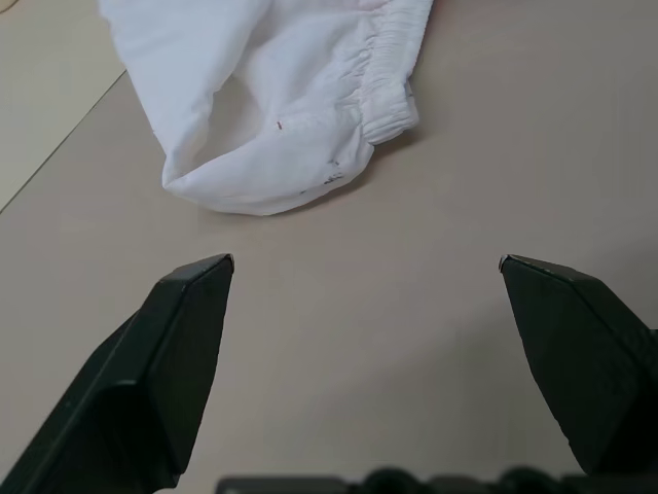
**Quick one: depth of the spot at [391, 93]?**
About 192 millimeters.

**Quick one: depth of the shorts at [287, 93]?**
About 214 millimeters.

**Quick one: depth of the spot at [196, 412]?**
About 74 millimeters.

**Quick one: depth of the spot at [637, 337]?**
About 62 millimeters.

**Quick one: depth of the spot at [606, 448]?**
About 64 millimeters.

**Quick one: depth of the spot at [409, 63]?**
About 201 millimeters.

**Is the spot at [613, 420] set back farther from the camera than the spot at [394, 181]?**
Nope.

